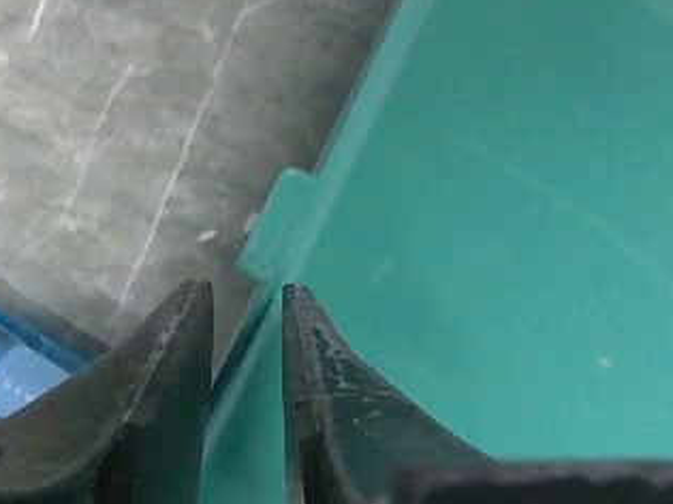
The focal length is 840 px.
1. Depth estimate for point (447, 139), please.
Roughly 0.164 m
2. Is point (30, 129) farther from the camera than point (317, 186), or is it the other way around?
Point (30, 129)
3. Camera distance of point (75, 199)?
Roughly 0.210 m
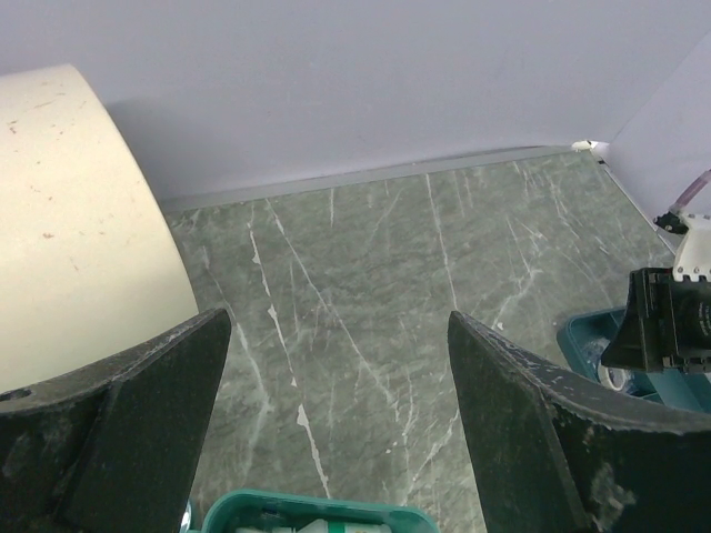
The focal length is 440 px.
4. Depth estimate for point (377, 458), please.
Roughly 0.426 m
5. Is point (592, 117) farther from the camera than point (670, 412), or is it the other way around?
Point (592, 117)
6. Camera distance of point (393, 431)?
Roughly 0.442 m
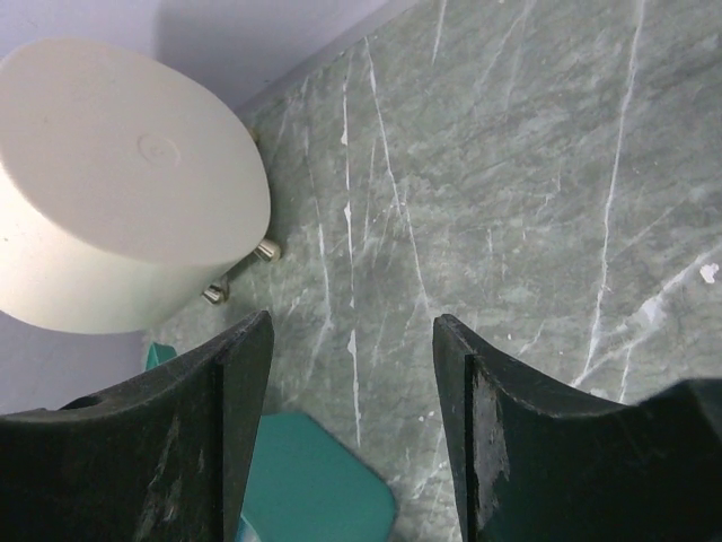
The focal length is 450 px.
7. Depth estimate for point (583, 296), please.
Roughly 0.265 m
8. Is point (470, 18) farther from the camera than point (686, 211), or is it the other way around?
Point (470, 18)
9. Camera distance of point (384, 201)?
Roughly 0.382 m
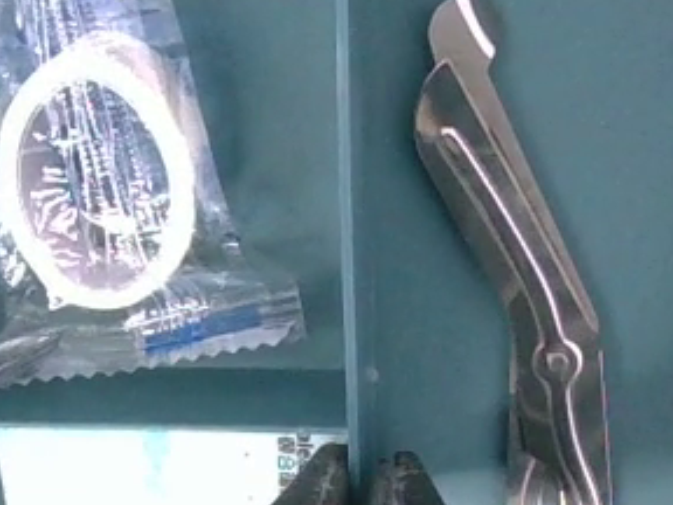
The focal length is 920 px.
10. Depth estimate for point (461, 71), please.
Roughly 0.137 m
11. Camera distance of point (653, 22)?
Roughly 0.135 m
